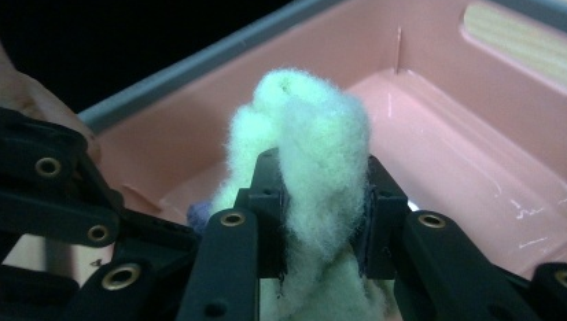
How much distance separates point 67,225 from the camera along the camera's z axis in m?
0.084

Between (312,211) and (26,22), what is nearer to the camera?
(312,211)

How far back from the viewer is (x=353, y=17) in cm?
20.8

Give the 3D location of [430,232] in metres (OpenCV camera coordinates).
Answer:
(0.032, 0.016, 0.065)

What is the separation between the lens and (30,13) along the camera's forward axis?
0.361 meters

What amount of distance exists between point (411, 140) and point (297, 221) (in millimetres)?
171

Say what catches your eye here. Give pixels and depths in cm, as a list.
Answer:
- pink bin wall (422, 58): 23.1 cm

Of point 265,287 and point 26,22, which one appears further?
point 26,22

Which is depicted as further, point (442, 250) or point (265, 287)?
point (265, 287)

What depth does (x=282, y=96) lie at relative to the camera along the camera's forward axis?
8.5 cm

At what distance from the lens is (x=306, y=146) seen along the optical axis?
7.4 centimetres

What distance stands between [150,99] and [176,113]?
0.72 inches

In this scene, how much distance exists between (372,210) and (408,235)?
0.036ft

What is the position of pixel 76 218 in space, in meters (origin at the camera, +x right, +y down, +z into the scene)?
(-0.059, 0.017, 0.084)

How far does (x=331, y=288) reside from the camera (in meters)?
0.082

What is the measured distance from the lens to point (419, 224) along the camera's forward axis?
6.8cm

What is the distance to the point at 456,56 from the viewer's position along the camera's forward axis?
20.3cm
